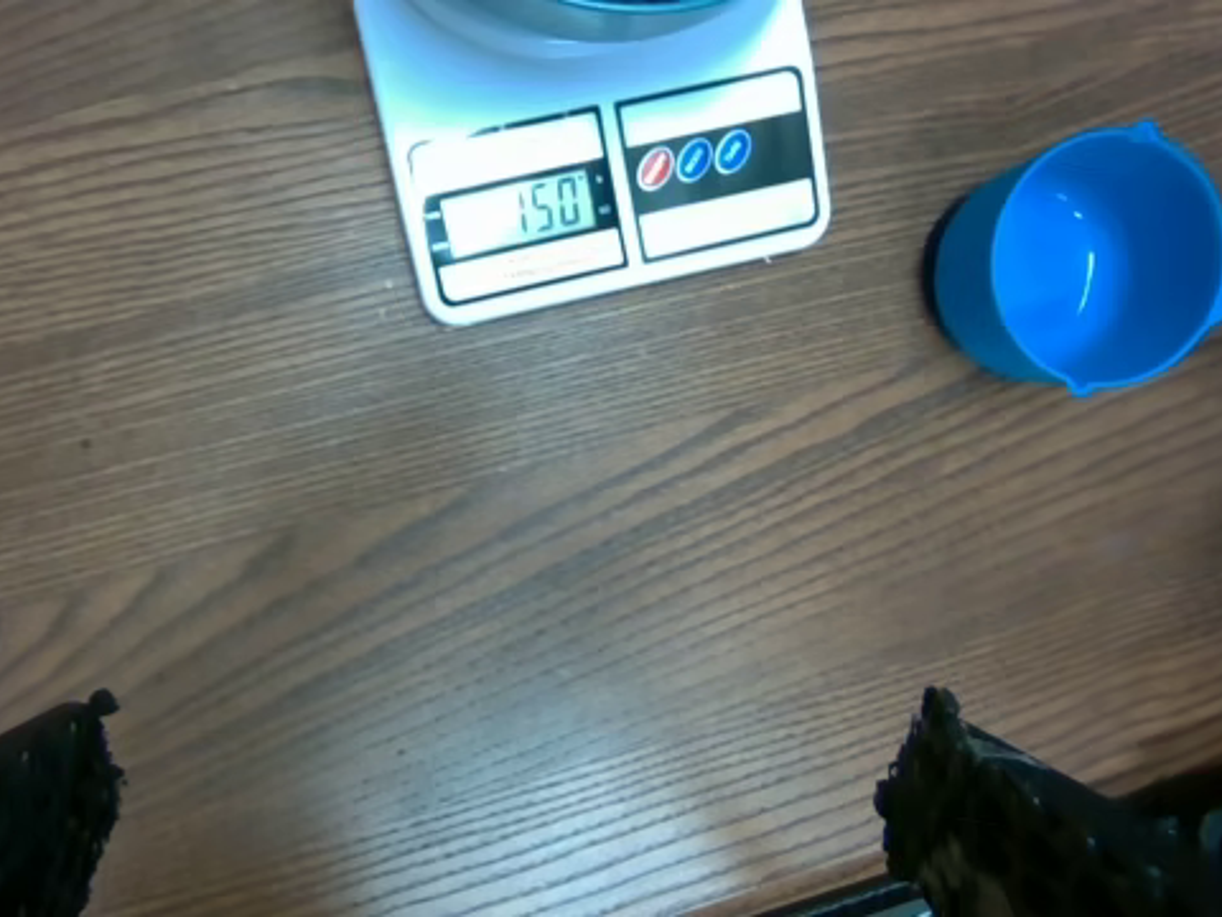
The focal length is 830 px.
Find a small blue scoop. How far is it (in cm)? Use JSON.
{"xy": [1090, 268], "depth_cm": 32.6}
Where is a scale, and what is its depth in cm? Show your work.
Location: (609, 166)
Endpoints: (394, 166), (812, 77)
Span in pixels = √((812 - 394)² + (166 - 77)²) = 427 px
Physical span ≈ 15.1 cm
Distance = focal length · physical span / span in pixels = 830 · 15.1 / 427 = 29.4 cm
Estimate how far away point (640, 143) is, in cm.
29.0
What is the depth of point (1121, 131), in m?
0.277
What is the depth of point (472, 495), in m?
0.315
